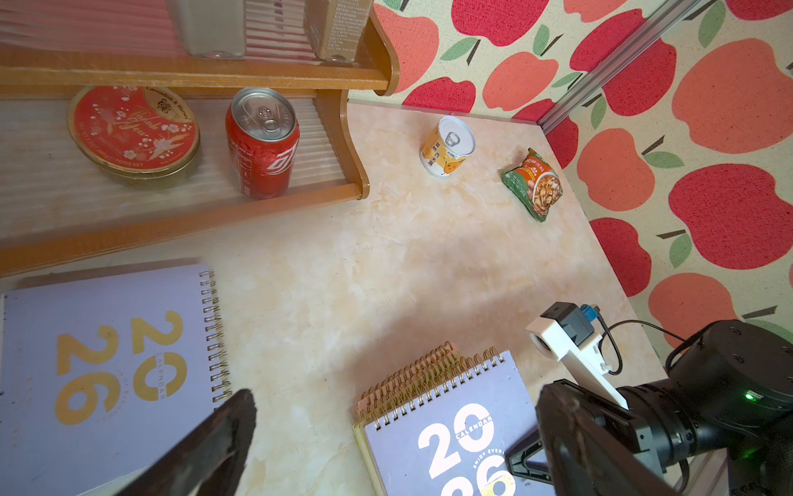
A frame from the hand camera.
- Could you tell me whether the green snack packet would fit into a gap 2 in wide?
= No
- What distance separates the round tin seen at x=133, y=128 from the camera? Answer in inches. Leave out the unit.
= 10.5
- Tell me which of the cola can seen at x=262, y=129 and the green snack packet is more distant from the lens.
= green snack packet
